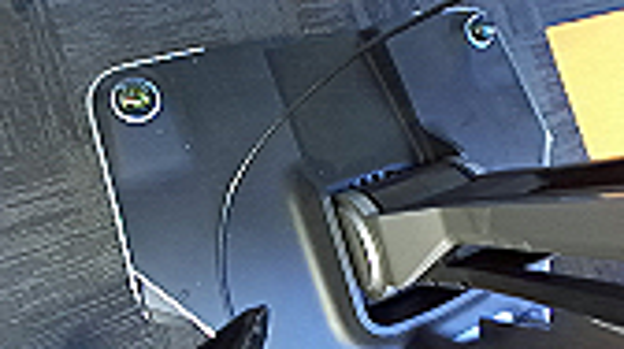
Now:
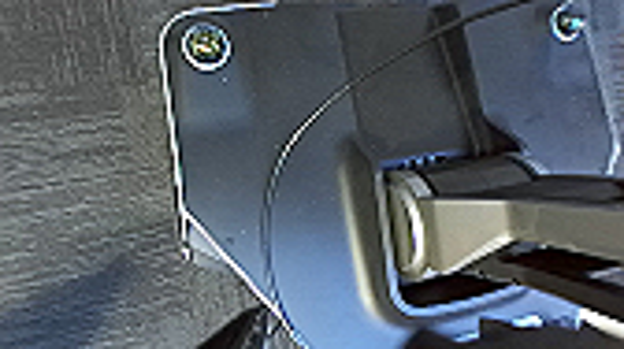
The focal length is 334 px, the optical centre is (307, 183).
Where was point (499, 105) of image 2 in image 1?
[434, 114]
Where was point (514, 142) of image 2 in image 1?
[452, 147]
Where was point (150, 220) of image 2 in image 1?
[109, 283]
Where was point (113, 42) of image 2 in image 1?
[49, 106]
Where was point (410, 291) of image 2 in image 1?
[378, 310]
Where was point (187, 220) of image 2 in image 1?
[138, 280]
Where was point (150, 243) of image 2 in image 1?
[113, 307]
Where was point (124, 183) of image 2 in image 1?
[77, 248]
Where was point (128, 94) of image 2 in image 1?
[71, 156]
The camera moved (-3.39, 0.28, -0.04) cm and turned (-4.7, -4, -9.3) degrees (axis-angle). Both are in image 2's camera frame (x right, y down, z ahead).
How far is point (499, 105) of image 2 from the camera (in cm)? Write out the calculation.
Match in image 1: (434, 114)
Lens distortion: small
With the camera's turn undone = (434, 114) rotated by (4.7, 4, 9.3) degrees = (476, 107)
Parallax in x = 476 - 499 = -23 px
Pixels from centre = 476 - 307 = 169 px
Depth = (focal length * move right - pixels from centre * move ahead) / parallax = (334 * (-3.39) - 169 * (-0.04)) / (-23) = (-1132.26 - (-6.76)) / (-23) = -1125.5 / (-23) = 48.9 cm
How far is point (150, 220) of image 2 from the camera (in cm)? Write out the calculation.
Match in image 1: (109, 283)
Lens distortion: small
With the camera's turn undone = (109, 283) rotated by (4.7, 4, 9.3) degrees = (132, 221)
Parallax in x = 132 - 150 = -18 px
Pixels from centre = 132 - 307 = -175 px
Depth = (focal length * move right - pixels from centre * move ahead) / parallax = (334 * (-3.39) - (-175) * (-0.04)) / (-18) = (-1132.26 - 7) / (-18) = -1139.26 / (-18) = 63.3 cm
